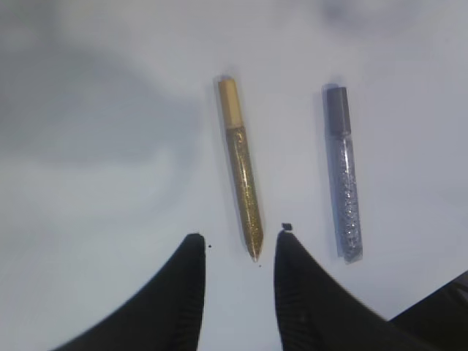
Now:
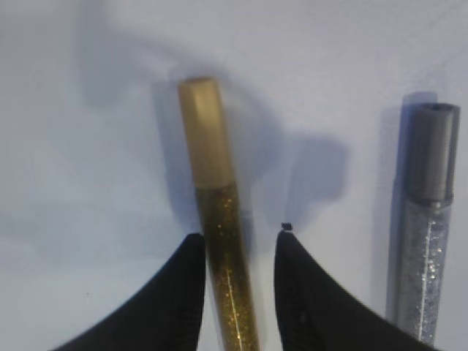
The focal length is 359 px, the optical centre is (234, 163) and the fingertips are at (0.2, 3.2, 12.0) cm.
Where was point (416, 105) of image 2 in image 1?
[328, 89]
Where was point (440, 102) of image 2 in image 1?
[339, 87]
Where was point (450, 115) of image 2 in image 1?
[341, 89]
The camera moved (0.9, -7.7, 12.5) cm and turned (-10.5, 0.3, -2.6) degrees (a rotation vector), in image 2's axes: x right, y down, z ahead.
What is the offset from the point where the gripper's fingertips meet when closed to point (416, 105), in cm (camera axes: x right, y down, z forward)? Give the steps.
In image 1: (328, 89)
Lens distortion: small
Without the rotation = (328, 89) rotated by (10.5, -0.3, 2.6) degrees = (336, 22)
Disparity in y = 22 - 105 = -83 px
Pixels from centre = 22 - 163 = -141 px
Depth = (focal length * move down - pixels from centre * move ahead) / disparity = (359 * (-7.7) - (-141) * 12.5) / (-83) = (-2764.3 - (-1762.5)) / (-83) = -1001.8 / (-83) = 12.1 cm
Right of the camera = (x - centre x) * depth / focal length = (416 - 234) * 12.1 / 359 = 6.1 cm
Down from the camera = (y - centre y) * depth / focal length = (105 - 163) * 12.1 / 359 = -2.0 cm
From the fingertips = (right, down, depth) - fingertips = (6.1, -2.0, 12.1) - (0.2, 3.2, 12.0) = (5.9, -5.2, 0.1) cm
Between the fingers? no
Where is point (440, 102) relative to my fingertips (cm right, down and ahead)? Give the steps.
In image 1: (339, 87)
Lens distortion: small
Without the rotation = (339, 87) rotated by (10.5, -0.3, 2.6) degrees = (348, 20)
Disparity in x = 348 - 440 = -92 px
Pixels from centre = 348 - 234 = 114 px
Depth = (focal length * move right - pixels from centre * move ahead) / disparity = (359 * 0.9 - 114 * 12.5) / (-92) = (323.1 - 1425) / (-92) = -1101.9 / (-92) = 12.0 cm
Right of the camera = (x - centre x) * depth / focal length = (440 - 234) * 12.0 / 359 = 6.9 cm
Down from the camera = (y - centre y) * depth / focal length = (102 - 163) * 12.0 / 359 = -2.0 cm
From the fingertips = (right, down, depth) - fingertips = (6.9, -2.0, 12.0) - (0.2, 3.2, 12.0) = (6.7, -5.2, 0.0) cm
Between the fingers? no
